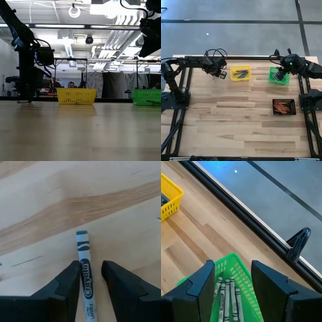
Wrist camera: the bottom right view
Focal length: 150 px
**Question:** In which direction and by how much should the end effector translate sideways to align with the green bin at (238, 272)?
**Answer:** For the green bin at (238, 272): 0.021 metres to the right.

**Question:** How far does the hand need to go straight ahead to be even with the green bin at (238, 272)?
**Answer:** Approximately 0.134 metres.

